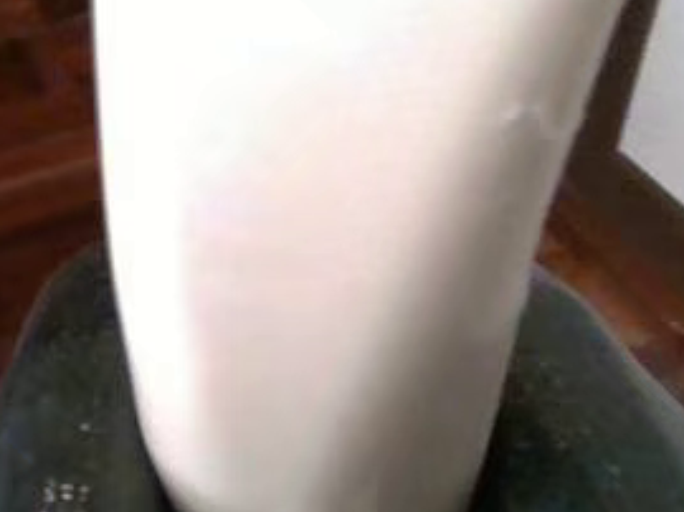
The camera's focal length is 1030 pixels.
[INFO] the white dustpan handle at pixel x=340, y=122 distance to camera: 8.3 cm
[INFO] point x=107, y=439-to-point x=421, y=181 depth gap: 2.5 cm
[INFO] point x=505, y=168 distance from lens: 8.7 cm
[INFO] point x=629, y=209 depth (from camera): 94.4 cm
